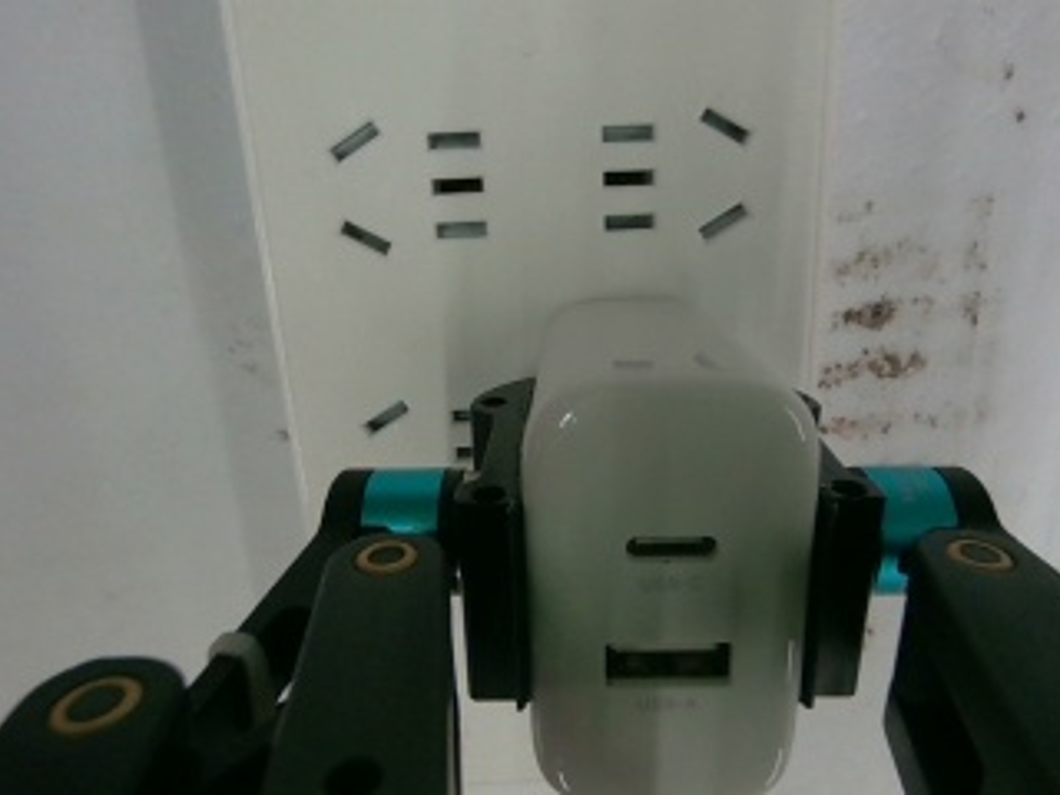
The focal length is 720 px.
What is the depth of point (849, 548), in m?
0.078
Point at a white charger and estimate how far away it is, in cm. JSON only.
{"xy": [670, 531], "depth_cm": 7.6}
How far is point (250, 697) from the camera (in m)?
0.066
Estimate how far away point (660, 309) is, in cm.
11.1
